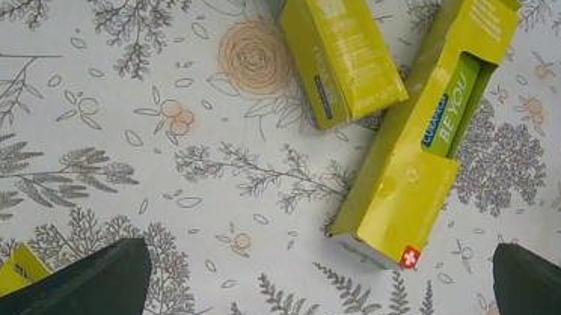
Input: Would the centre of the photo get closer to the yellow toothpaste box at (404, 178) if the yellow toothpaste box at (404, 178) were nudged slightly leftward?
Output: yes
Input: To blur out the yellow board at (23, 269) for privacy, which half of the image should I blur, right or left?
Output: left
